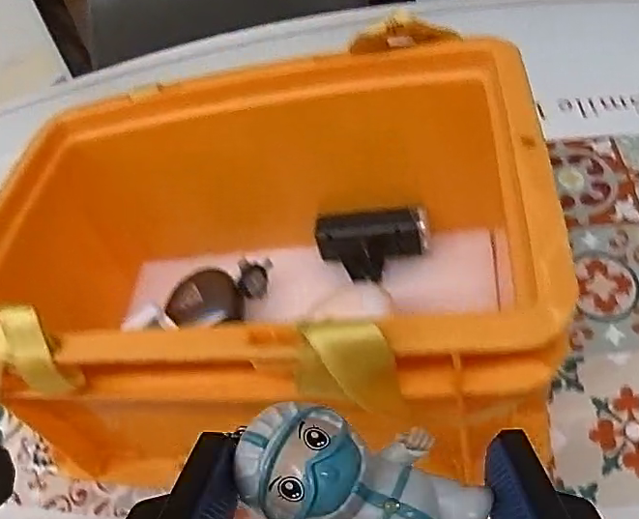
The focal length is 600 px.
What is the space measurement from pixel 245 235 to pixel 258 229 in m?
0.01

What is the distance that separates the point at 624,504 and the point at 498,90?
0.707ft

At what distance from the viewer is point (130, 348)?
208 millimetres

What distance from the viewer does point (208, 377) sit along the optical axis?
8.83 inches

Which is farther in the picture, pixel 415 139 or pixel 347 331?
pixel 415 139

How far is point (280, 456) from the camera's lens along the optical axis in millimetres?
107

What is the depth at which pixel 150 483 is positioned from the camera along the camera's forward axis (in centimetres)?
31.4

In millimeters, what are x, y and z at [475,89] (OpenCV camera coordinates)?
(82, -91, 301)

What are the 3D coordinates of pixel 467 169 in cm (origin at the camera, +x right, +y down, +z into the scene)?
(8.7, -5.4, 34.3)

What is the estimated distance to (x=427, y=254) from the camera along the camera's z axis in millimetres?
377

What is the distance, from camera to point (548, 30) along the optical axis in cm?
56.6

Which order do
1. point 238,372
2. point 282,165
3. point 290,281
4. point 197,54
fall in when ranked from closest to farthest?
1. point 238,372
2. point 282,165
3. point 290,281
4. point 197,54

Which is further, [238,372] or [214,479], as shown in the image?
[238,372]

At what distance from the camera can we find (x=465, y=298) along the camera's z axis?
34.9 centimetres

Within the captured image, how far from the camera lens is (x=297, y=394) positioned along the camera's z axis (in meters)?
0.21

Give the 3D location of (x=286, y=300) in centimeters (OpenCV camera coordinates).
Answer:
(-2.1, 2.6, 38.4)

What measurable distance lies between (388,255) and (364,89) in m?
0.11

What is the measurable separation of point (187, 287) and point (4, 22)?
1653mm

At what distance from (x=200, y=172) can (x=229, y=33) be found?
43.3cm

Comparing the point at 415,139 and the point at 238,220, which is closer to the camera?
the point at 415,139

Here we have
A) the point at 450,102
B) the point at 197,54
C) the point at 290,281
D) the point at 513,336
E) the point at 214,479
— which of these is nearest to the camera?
the point at 214,479

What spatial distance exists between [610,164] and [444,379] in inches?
11.89

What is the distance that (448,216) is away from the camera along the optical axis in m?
0.37
